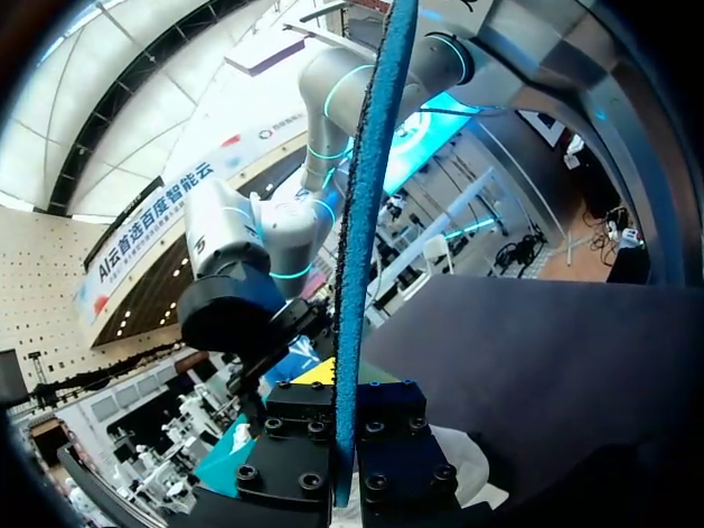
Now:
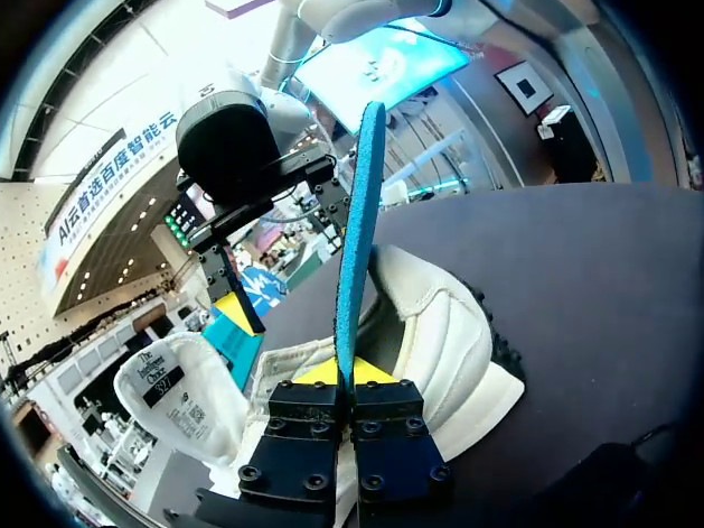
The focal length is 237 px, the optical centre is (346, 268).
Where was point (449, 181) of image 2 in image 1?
[485, 220]
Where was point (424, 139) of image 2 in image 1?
[458, 181]
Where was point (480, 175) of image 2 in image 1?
[515, 213]
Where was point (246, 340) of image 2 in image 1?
hidden
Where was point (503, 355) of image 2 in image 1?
[497, 475]
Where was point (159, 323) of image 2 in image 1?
[202, 366]
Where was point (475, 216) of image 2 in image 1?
[509, 313]
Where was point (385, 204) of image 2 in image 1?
[427, 258]
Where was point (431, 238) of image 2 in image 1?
[470, 332]
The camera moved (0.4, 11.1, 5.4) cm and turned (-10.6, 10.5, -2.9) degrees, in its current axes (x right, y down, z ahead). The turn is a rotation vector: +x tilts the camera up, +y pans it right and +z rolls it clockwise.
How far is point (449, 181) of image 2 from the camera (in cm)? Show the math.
Same point in image 1: (485, 220)
Lens distortion: too large to triangulate
Estimated depth ≈ 327.9 cm
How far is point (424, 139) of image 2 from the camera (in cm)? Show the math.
Same point in image 1: (458, 181)
Lens distortion: too large to triangulate
Estimated depth ≈ 329.1 cm
